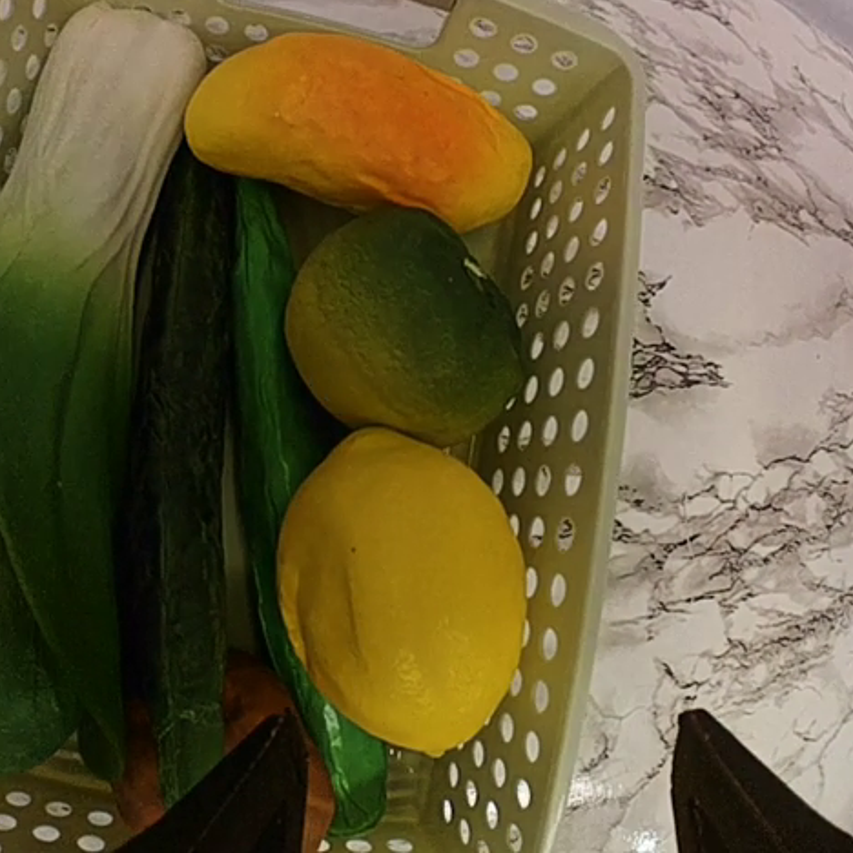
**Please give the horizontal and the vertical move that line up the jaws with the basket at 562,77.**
right: 1.0 inches and up: 4.7 inches

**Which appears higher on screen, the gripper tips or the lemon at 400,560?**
the lemon at 400,560

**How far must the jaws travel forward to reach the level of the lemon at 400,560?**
2.0 inches

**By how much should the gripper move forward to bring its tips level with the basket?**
6.3 inches

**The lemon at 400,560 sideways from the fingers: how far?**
left: 0.8 inches

